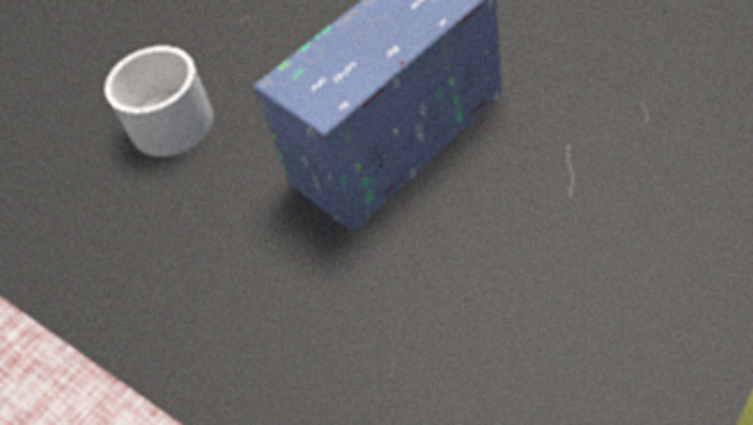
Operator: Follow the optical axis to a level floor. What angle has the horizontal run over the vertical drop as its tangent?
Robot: around 36°
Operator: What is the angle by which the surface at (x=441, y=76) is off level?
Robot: around 90°
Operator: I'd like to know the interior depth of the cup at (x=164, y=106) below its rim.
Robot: around 3 cm
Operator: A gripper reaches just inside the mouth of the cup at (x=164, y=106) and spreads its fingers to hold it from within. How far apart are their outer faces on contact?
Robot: around 4 cm
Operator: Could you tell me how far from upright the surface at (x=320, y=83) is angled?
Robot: around 90°
